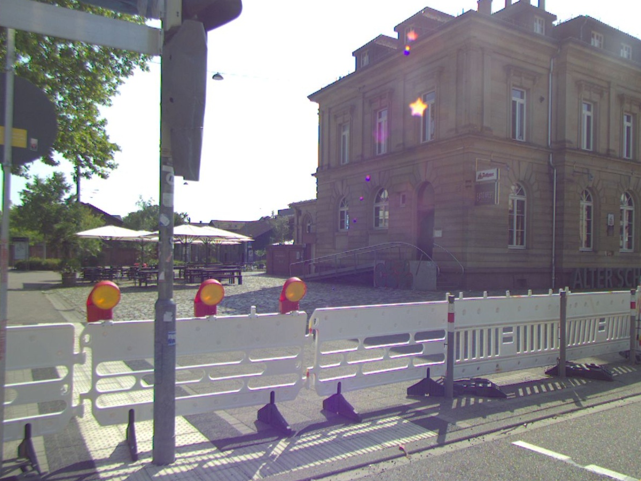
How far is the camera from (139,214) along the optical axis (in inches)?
2894

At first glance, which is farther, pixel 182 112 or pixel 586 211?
pixel 586 211

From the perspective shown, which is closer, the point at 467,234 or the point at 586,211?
the point at 467,234

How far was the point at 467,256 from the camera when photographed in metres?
20.4

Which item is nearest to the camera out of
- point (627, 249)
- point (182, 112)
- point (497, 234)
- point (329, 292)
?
point (182, 112)

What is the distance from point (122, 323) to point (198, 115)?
172 cm

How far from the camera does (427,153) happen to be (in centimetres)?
2248

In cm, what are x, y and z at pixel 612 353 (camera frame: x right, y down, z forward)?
(465, 171, 822)

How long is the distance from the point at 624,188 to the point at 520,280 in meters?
7.68

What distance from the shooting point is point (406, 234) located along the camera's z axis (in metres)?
23.6

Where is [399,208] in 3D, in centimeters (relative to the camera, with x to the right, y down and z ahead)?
(363, -138, 2403)

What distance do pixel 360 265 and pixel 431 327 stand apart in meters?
18.1

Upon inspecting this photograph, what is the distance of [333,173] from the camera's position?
1155 inches

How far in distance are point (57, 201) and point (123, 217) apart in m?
29.6

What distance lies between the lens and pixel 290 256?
34.8 meters

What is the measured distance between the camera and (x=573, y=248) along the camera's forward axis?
22731 mm

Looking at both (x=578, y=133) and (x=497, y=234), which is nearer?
(x=497, y=234)

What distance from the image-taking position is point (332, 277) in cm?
2775

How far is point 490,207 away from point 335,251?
10153 mm

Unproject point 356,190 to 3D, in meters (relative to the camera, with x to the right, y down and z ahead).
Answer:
(1.88, -2.44, 27.20)

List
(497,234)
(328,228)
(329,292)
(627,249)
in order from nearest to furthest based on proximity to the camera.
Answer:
(329,292) < (497,234) < (627,249) < (328,228)

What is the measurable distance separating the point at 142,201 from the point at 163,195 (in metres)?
74.1

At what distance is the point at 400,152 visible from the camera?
78.8ft
